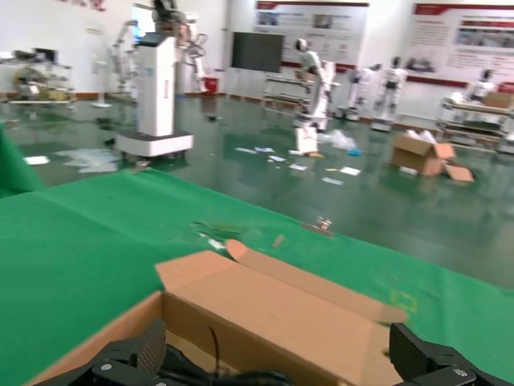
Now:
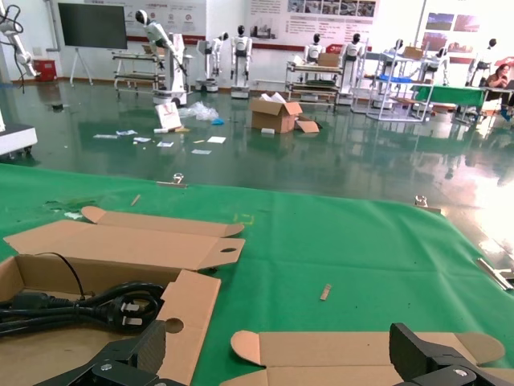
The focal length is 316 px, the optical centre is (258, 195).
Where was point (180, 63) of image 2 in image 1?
[326, 89]
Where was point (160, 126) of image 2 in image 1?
[295, 148]
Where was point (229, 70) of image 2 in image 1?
[374, 100]
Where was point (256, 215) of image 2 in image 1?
[420, 300]
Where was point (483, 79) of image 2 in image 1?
out of view
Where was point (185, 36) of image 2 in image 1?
[336, 64]
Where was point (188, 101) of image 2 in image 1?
[327, 127]
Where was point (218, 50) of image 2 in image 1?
[367, 80]
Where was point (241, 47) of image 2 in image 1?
[392, 78]
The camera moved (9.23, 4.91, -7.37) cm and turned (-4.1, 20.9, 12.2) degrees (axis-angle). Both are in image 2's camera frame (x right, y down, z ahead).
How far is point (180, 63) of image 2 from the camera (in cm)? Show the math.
Match in image 1: (326, 89)
Lens distortion: small
Without the rotation = (326, 89) rotated by (4.1, -20.9, -12.2) degrees = (183, 63)
Disparity in x = 183 − 180 = 3 px, too small to triangulate
Depth by eye ≈ 462.6 cm
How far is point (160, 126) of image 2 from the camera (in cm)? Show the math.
Match in image 1: (295, 148)
Lens distortion: small
Without the rotation = (295, 148) rotated by (4.1, -20.9, -12.2) degrees = (164, 128)
Disparity in x = 164 − 160 = 4 px, too small to triangulate
Depth by eye ≈ 400.9 cm
